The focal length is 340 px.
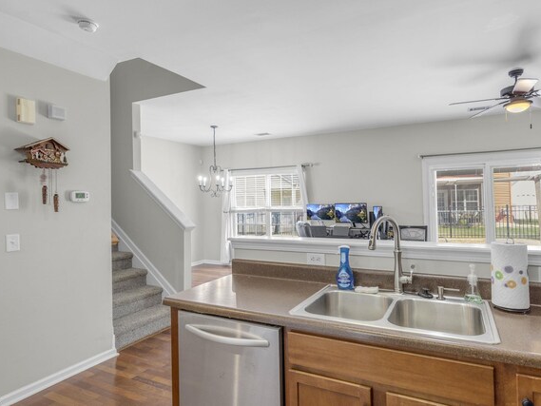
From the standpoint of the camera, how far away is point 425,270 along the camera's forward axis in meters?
1.68

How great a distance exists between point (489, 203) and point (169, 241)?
4.65 metres

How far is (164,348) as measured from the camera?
10.4ft

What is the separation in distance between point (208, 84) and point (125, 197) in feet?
5.87

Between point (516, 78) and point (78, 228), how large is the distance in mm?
4273

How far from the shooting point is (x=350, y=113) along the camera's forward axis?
4.81 metres

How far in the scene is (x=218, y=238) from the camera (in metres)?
7.34

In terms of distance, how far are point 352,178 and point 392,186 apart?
69 cm

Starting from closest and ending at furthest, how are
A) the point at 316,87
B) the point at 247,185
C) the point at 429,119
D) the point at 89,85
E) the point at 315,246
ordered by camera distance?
the point at 315,246, the point at 89,85, the point at 316,87, the point at 429,119, the point at 247,185

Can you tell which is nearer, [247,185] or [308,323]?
[308,323]

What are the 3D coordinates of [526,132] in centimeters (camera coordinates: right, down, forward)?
(365, -101, 482)

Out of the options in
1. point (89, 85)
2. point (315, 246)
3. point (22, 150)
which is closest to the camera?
point (315, 246)

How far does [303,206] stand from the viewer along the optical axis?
6329 millimetres

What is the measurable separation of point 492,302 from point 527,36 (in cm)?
226

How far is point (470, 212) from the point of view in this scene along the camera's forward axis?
5256 millimetres

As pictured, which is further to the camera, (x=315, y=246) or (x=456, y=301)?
(x=315, y=246)

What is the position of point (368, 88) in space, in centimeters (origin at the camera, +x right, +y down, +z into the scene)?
(108, -126, 375)

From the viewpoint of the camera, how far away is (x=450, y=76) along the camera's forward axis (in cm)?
338

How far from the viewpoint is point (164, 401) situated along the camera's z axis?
7.59ft

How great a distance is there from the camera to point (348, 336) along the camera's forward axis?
4.09 feet

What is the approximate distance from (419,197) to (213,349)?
15.7 ft

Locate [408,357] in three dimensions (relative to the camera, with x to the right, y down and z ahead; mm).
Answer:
(469, 526, 1154)

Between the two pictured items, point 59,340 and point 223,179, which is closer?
point 59,340
